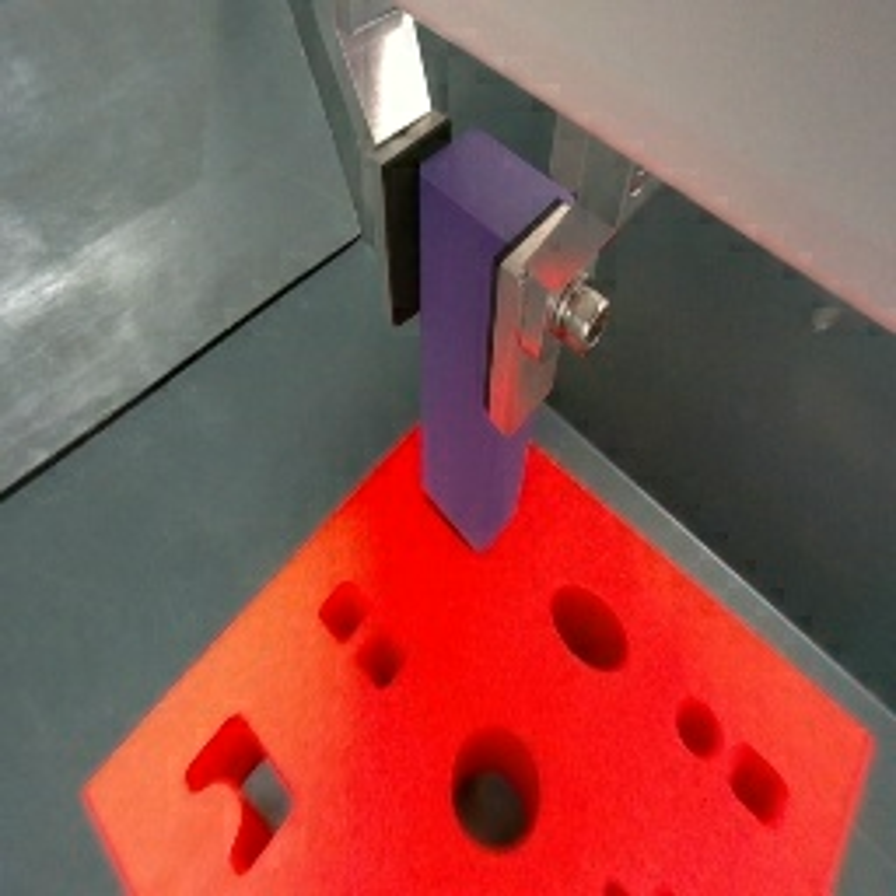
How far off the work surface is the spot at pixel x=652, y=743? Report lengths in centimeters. 4.9 centimetres
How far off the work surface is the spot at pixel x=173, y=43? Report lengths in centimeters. 11.1 centimetres
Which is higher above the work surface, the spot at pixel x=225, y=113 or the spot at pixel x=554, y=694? the spot at pixel x=225, y=113
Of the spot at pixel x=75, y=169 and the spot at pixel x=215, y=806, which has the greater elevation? the spot at pixel x=75, y=169
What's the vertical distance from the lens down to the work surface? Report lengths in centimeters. 28.2 centimetres
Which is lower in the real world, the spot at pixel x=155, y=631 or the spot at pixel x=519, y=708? the spot at pixel x=155, y=631
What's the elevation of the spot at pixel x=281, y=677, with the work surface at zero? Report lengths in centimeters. 5.0 centimetres
